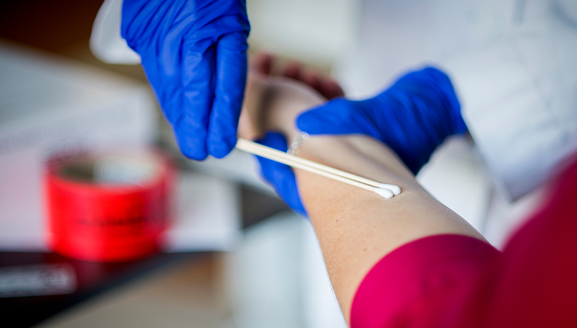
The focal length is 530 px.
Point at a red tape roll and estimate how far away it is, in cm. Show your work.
Location: (108, 205)
Edge pixels: (47, 219), (171, 189)
Apparent size = √((171 − 47)² + (219 − 189)²) = 128 px
True size ≈ 11.0 cm
Depth = focal length × true size ÷ apparent size = 530 × 11.0 ÷ 128 = 45.5 cm
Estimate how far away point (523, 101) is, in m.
0.323
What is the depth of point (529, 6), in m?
0.326
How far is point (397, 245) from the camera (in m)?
0.215
